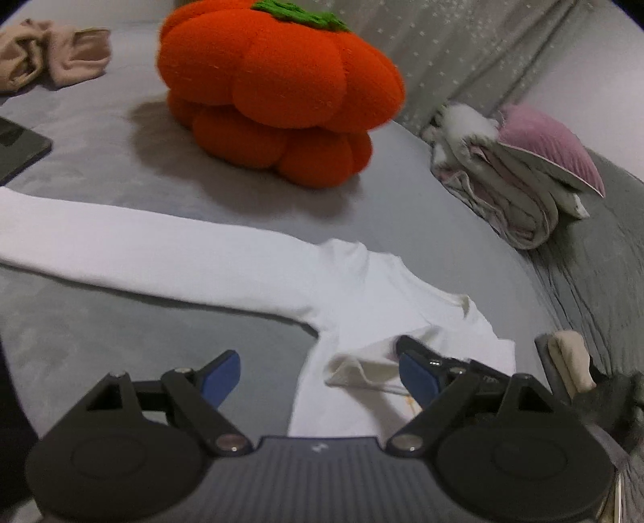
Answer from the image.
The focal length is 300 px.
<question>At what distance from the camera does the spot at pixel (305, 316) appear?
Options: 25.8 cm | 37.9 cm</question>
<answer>25.8 cm</answer>
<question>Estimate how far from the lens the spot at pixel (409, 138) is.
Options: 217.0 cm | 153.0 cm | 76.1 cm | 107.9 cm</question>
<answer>107.9 cm</answer>
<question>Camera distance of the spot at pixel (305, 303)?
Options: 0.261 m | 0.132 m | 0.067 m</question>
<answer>0.261 m</answer>
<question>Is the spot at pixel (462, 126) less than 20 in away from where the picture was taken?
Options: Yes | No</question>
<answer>No</answer>
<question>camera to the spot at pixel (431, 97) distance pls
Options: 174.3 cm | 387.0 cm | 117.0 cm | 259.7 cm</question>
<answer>174.3 cm</answer>
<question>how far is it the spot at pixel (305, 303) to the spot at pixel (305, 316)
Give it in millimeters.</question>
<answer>12 mm</answer>
